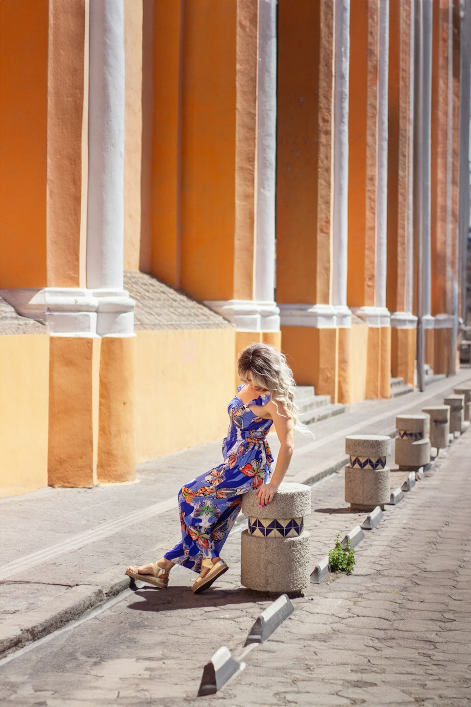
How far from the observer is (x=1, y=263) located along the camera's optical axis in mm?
10109

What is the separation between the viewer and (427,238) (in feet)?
99.2

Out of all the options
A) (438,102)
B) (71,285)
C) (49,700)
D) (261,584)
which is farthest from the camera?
(438,102)

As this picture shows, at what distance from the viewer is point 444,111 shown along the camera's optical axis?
115ft

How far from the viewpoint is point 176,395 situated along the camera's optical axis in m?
12.8

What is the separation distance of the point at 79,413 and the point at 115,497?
94 centimetres

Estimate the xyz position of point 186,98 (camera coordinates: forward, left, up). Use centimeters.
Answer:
(1527, 75, 393)

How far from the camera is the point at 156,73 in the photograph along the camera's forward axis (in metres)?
15.2

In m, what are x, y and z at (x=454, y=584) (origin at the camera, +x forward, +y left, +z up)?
(6.64, -1.47, -1.55)

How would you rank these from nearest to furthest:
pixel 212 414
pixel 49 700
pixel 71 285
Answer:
pixel 49 700, pixel 71 285, pixel 212 414

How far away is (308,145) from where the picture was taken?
63.5 feet

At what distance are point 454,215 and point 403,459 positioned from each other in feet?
88.8

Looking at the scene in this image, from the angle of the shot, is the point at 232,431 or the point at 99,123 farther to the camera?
the point at 99,123

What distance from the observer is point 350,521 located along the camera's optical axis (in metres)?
9.01

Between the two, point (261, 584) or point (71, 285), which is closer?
point (261, 584)

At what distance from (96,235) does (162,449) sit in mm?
3246

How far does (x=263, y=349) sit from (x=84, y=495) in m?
3.90

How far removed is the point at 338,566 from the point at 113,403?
12.7 ft

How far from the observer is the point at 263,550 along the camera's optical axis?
611 centimetres

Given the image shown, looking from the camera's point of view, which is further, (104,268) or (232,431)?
(104,268)

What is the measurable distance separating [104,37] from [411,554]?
6058mm

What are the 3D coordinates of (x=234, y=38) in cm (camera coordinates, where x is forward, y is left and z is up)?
(1488, 2, 474)

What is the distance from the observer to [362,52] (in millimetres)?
22594
